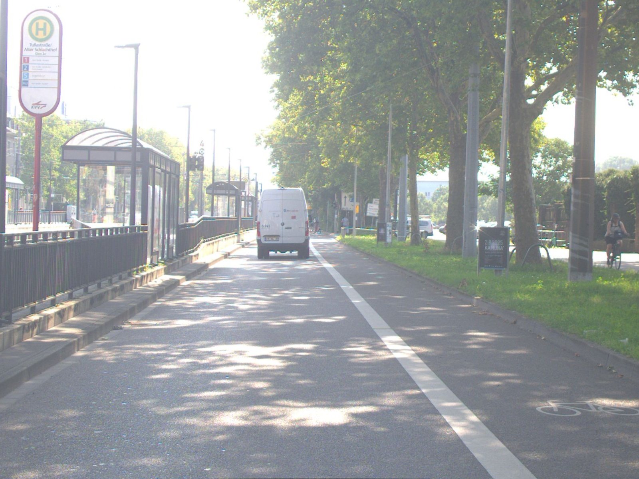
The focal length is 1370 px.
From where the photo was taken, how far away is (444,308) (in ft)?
70.8

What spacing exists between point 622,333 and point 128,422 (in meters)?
7.23

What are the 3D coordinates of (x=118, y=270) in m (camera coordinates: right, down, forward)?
(-3.28, 0.51, 22.32)

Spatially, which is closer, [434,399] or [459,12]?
[434,399]

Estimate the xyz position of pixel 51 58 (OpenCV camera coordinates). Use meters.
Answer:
(-3.47, -2.33, 17.64)

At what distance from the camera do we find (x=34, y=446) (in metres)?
8.81

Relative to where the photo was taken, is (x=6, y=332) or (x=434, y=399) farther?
(x=6, y=332)

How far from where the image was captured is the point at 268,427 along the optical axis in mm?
9641

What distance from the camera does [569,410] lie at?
418 inches

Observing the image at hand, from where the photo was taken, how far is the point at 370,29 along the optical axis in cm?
4020

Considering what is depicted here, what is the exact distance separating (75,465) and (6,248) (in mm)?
5996

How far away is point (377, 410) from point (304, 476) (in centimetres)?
262

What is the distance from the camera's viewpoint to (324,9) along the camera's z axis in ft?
121

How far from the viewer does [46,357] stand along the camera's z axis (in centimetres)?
1305

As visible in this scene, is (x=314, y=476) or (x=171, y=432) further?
(x=171, y=432)

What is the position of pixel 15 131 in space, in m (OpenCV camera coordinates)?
(-3.29, -1.16, 14.77)

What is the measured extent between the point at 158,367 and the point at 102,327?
3.23 m

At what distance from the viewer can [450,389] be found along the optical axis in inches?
463

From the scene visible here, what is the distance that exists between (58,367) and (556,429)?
5535mm

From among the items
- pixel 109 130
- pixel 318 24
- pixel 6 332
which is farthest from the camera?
pixel 318 24

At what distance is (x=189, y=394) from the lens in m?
11.3

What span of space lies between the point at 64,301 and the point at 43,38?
3.39 m

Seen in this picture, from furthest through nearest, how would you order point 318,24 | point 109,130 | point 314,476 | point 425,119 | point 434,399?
point 425,119
point 318,24
point 109,130
point 434,399
point 314,476
